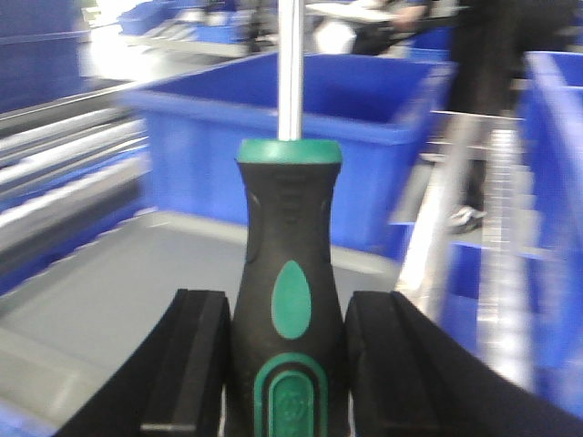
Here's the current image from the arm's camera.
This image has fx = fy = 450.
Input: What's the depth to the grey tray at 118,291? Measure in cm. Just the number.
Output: 45
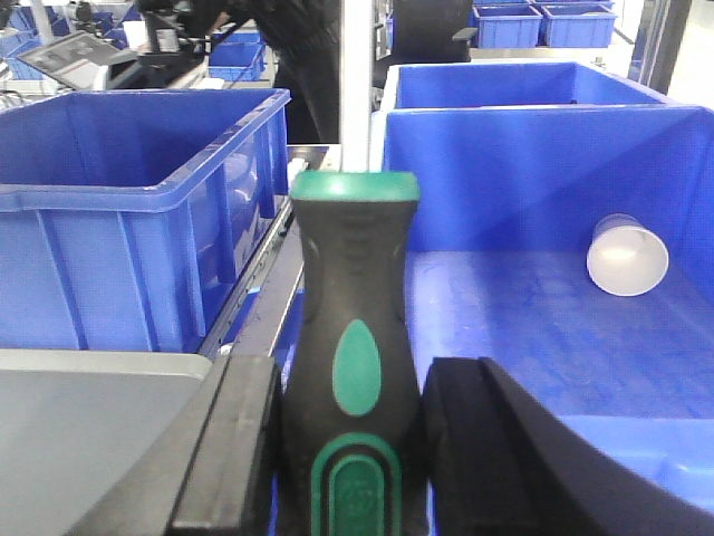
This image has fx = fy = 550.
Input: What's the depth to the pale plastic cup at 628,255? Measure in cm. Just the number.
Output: 56
